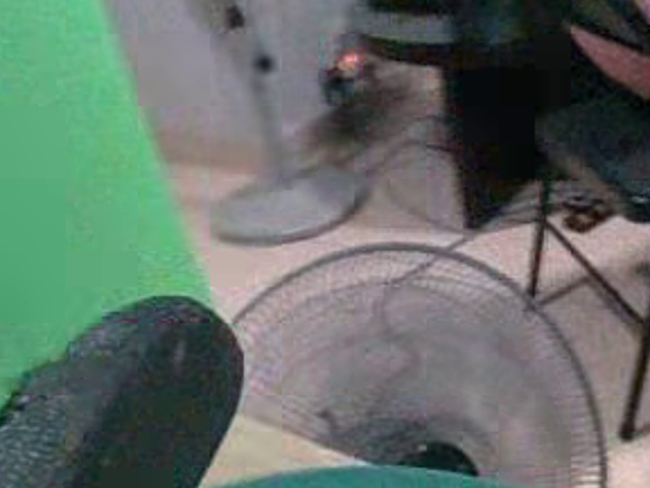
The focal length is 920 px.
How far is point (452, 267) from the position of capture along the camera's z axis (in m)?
0.813

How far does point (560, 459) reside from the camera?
2.708 ft

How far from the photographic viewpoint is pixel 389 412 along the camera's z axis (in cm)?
79.6

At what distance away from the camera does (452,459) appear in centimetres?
75.2

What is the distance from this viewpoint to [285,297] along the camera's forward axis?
2.619 feet

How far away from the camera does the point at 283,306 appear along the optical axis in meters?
0.799

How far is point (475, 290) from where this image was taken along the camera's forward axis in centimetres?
82.0

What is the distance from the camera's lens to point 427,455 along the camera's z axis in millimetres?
751

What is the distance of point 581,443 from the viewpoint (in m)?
0.833

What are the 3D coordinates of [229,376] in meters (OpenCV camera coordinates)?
(-0.010, 0.015, 0.103)
